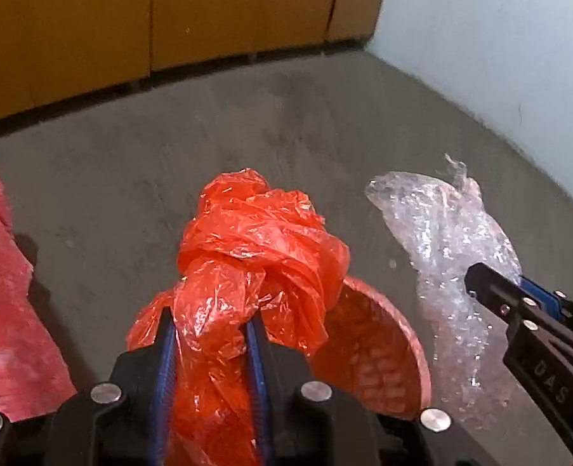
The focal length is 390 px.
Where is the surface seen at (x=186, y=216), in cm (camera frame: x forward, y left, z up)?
(84.2, 21.9, 3.7)

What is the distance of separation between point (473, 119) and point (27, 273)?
1.714 metres

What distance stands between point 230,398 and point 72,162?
95.9cm

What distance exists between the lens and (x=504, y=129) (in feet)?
4.791

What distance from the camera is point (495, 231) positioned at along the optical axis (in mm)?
205

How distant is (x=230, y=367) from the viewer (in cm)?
10.6

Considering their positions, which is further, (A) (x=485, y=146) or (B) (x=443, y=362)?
(A) (x=485, y=146)

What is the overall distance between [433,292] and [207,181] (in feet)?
2.595

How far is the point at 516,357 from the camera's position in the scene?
12.1 centimetres

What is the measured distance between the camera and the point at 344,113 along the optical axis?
1279 mm

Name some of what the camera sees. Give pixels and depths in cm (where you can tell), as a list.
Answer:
- crumpled orange plastic bag (259, 252): 12.0 cm
- pale wall (563, 61)
- bubble wrap (449, 239): 20.8 cm
- red basket (379, 347): 45.7 cm

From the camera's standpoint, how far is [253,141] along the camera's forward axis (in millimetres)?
1069

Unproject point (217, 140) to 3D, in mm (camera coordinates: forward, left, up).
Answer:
(1043, 184, 254)

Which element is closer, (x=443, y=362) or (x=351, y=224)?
(x=443, y=362)

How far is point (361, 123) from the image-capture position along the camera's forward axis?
4.151ft

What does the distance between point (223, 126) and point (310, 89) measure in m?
0.428

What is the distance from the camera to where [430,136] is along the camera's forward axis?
132.3 centimetres

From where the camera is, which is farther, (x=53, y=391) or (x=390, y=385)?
(x=390, y=385)
